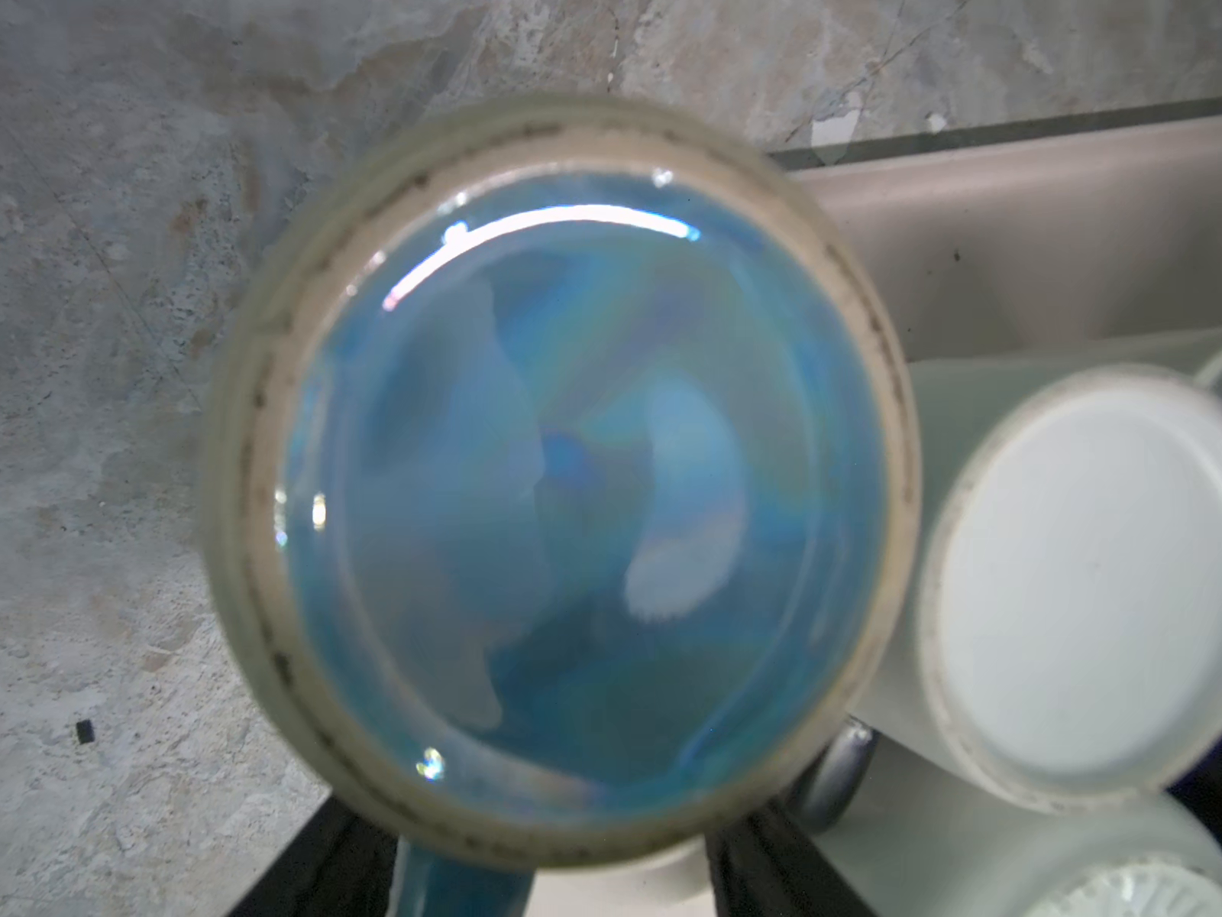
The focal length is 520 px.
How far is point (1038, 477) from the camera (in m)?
0.08
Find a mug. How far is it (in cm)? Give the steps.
Location: (1069, 666)
Edges: (1037, 808), (1111, 364)
Size in pixels = sqrt((1111 - 1037)**2 + (808 - 364)**2) = 450 px
Physical size ~ 6.5 cm
Distance from the camera = focal length * physical size / size in pixels = 520 * 6.5 / 450 = 7.5 cm
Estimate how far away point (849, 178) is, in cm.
17.0
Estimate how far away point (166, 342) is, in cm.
15.2
